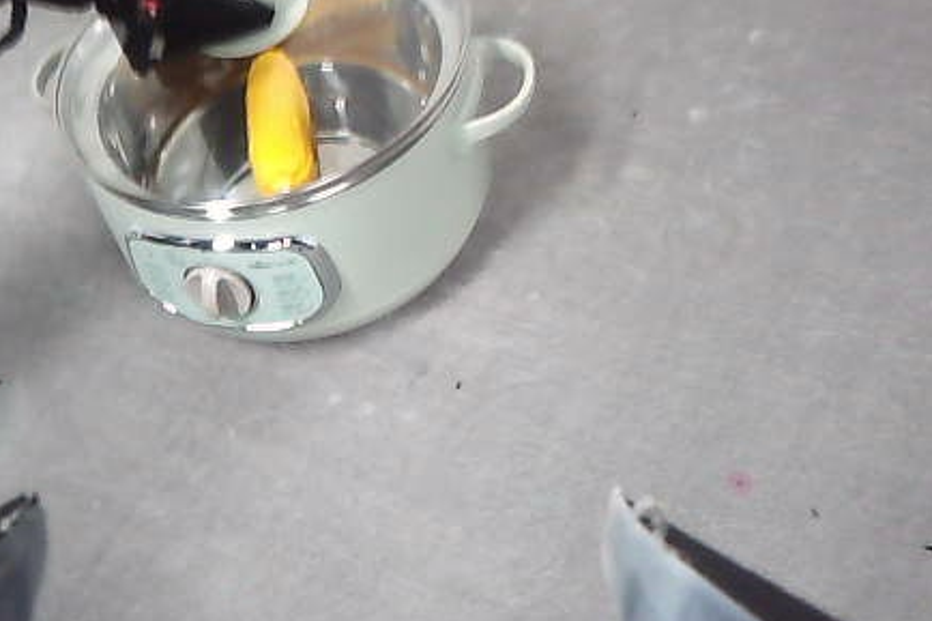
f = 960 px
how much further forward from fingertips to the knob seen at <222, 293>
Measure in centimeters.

~39.2 centimeters

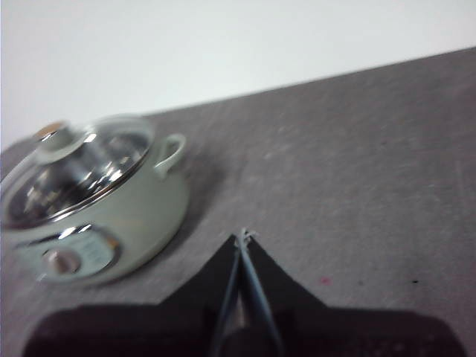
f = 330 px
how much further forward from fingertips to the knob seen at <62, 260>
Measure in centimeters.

~21.1 centimeters

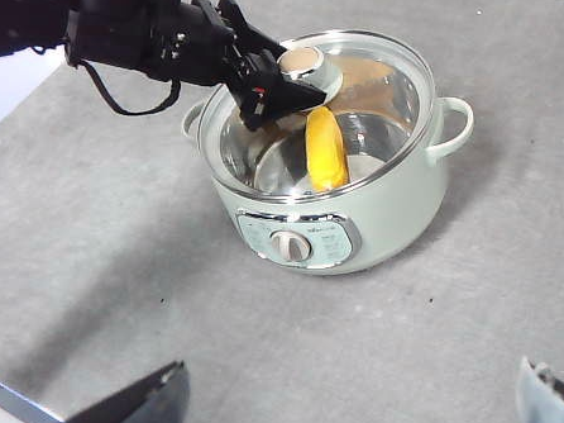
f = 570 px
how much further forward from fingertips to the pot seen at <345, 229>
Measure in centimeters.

~38.6 centimeters

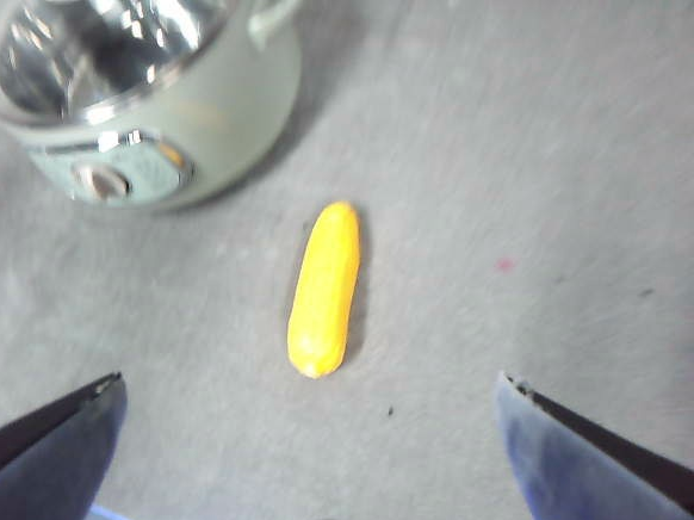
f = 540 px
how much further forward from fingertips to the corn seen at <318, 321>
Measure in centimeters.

~22.8 centimeters

